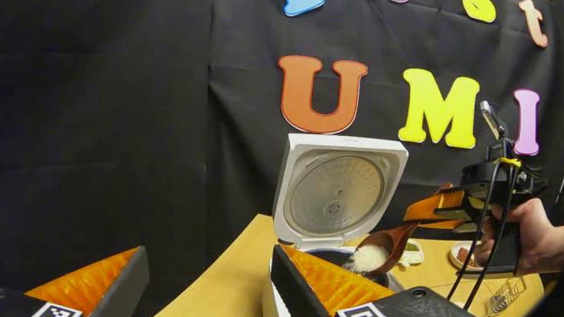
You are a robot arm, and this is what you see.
Is the surface at (x=172, y=165) nearer to the camera than the surface at (x=361, y=303), or the other way round? Answer in JSON.
Answer: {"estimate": "surface at (x=361, y=303)"}
Is the surface at (x=84, y=208) nearer to the camera than the surface at (x=310, y=54), or the other way round? Answer in JSON.
Answer: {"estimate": "surface at (x=84, y=208)"}
Is the surface at (x=207, y=305) nearer to the camera than the surface at (x=227, y=99), or the other way round? Answer in JSON.
Answer: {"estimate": "surface at (x=207, y=305)"}
What's the depth to the surface at (x=435, y=40), in cm? Answer in JSON.
Answer: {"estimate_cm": 80.7}
How far apart, point to point, are the surface at (x=361, y=303) and the surface at (x=227, y=99), in cm? Answer in JSON.
Answer: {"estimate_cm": 94.4}
What's the straight distance from the surface at (x=435, y=40) over to the surface at (x=310, y=54), in cm? Answer in JSON.
Answer: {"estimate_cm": 50.5}
